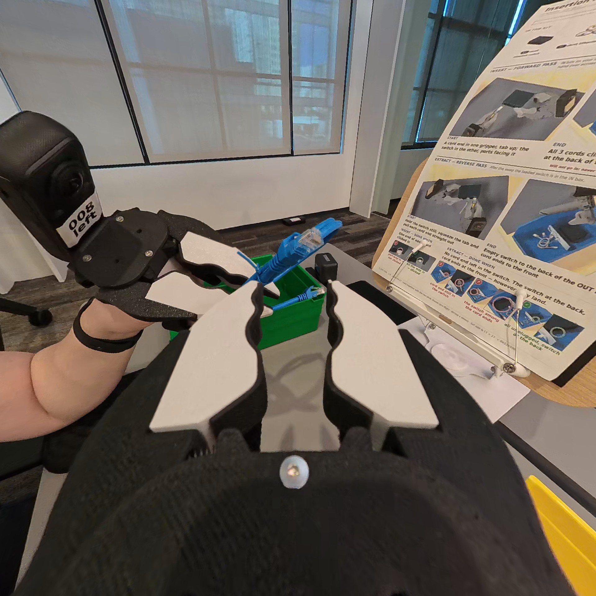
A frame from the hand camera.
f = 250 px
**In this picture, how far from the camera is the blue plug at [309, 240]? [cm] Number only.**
14.3

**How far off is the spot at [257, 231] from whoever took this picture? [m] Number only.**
2.984

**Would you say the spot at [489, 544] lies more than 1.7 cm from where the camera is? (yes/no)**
yes

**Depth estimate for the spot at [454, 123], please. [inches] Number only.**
14.6

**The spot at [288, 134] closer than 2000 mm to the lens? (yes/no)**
no

